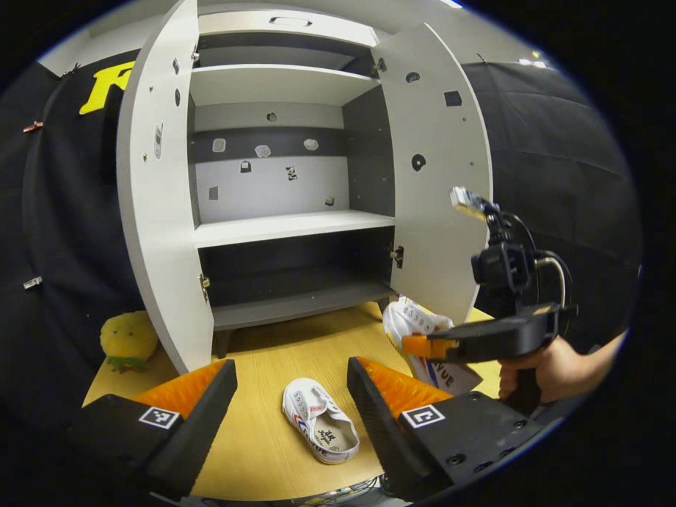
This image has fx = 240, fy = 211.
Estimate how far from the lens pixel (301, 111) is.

63.0 centimetres.

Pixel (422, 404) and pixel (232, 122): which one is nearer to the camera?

Pixel (422, 404).

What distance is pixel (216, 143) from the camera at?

54.6 centimetres.

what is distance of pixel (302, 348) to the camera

51.2 centimetres.

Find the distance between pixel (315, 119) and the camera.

65.6 centimetres.

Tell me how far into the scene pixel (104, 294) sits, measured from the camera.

51.8 centimetres.

